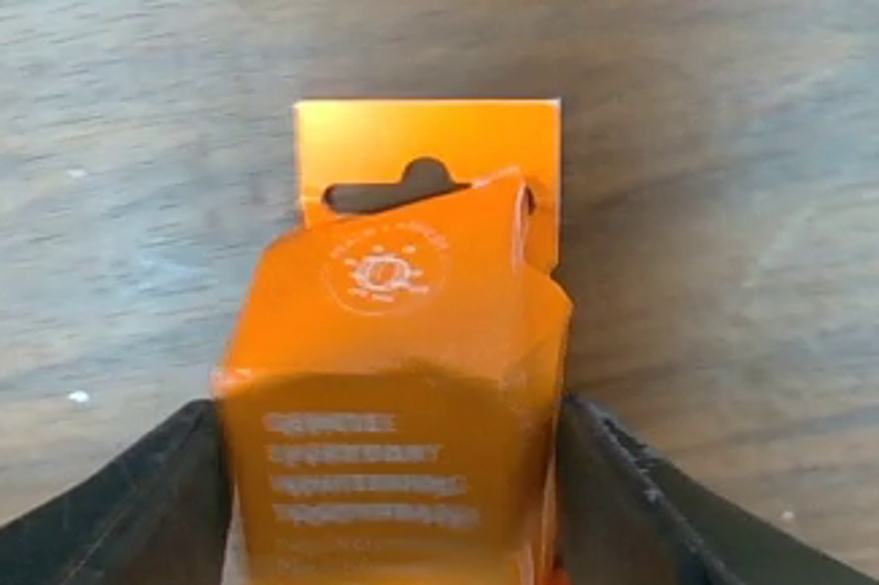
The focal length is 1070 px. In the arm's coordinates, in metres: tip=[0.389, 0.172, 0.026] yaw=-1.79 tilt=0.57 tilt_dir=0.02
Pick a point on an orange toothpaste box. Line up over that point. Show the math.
Orange toothpaste box: at (389, 381)
Spot straight below the gripper: (391, 424)
Offset right in the image ≈ 0.004 m
Offset up in the image ≈ 0.017 m
Image right, in the arm's axes = (cos(yaw), sin(yaw)) = (cos(-1.79), sin(-1.79)) = (-0.217, -0.976)
Image up, in the arm's axes = (-sin(yaw), cos(yaw)) = (0.976, -0.217)
Move = offset right · image right + offset up · image up = 0.004 · (-0.217, -0.976) + 0.017 · (0.976, -0.217) = (0.016, -0.008) m
Goal = tip + move = (0.389, 0.172) + (0.016, -0.008) = (0.405, 0.164) m
Distance to move = √(0.016² + (-0.008)²) = 0.018 m
Lined up already (within 0.02 m)? 0.018 < 0.02, so yes
